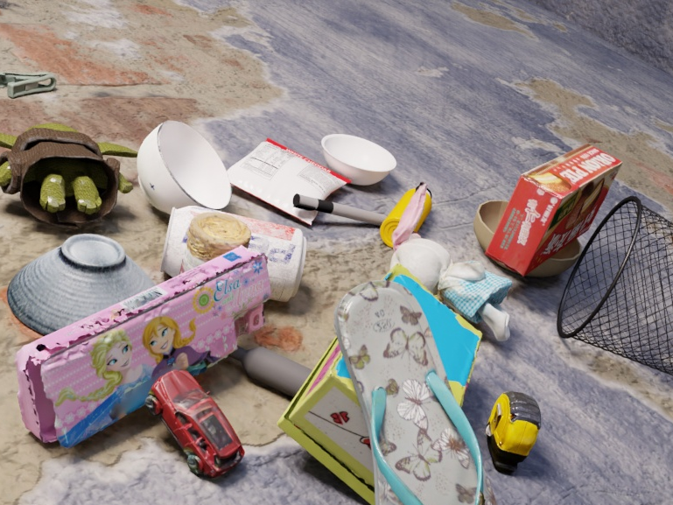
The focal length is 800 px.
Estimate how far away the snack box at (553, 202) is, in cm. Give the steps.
Endpoints: (590, 145), (521, 275)
True size ~ 18.8 cm
Size in pixels = sqrt((590 - 521)**2 + (275 - 145)**2) = 147 px
Distance = focal length * true size / size in pixels = 800 * 18.8 / 147 = 102.3 cm
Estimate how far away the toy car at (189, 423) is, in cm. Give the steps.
Endpoints: (162, 376), (227, 472)
True size ~ 9.1 cm
Size in pixels = sqrt((227 - 162)**2 + (472 - 376)**2) = 116 px
Distance = focal length * true size / size in pixels = 800 * 9.1 / 116 = 62.8 cm
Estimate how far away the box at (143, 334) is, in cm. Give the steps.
Endpoints: (21, 411), (270, 286)
True size ~ 22.6 cm
Size in pixels = sqrt((270 - 21)**2 + (411 - 286)**2) = 279 px
Distance = focal length * true size / size in pixels = 800 * 22.6 / 279 = 64.8 cm
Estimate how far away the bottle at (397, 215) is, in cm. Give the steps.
Endpoints: (429, 190), (385, 244)
True size ~ 9.4 cm
Size in pixels = sqrt((429 - 385)**2 + (244 - 190)**2) = 70 px
Distance = focal length * true size / size in pixels = 800 * 9.4 / 70 = 107.4 cm
